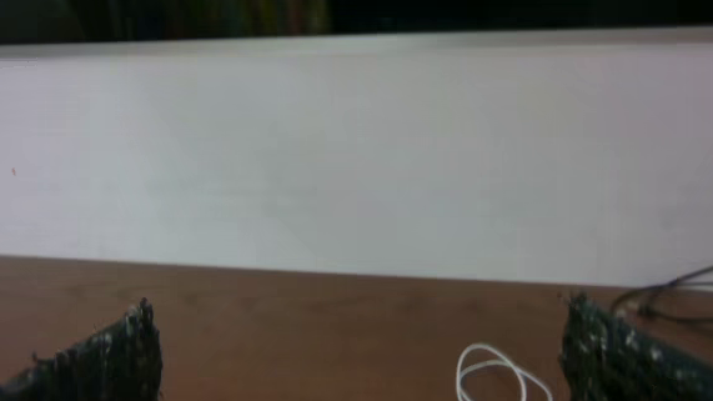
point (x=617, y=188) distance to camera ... 0.602 m
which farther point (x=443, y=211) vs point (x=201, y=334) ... Point (x=443, y=211)
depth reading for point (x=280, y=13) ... 0.627 m
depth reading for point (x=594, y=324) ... 0.080 m
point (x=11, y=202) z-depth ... 0.722 m
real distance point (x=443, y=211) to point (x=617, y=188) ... 0.256 m
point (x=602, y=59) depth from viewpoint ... 0.551 m
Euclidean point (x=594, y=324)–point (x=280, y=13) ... 0.653 m
